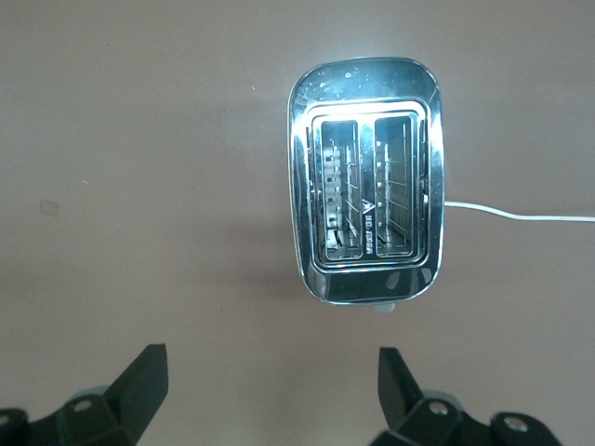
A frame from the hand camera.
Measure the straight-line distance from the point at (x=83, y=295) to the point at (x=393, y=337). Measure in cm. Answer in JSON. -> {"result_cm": 50.9}
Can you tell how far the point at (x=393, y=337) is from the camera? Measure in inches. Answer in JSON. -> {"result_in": 23.1}
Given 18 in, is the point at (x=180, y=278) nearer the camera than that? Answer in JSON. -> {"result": false}
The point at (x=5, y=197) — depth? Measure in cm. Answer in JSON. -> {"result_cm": 55.0}
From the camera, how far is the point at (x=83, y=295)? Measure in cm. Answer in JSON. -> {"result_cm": 57.8}
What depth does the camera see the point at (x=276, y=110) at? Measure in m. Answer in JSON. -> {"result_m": 0.523}
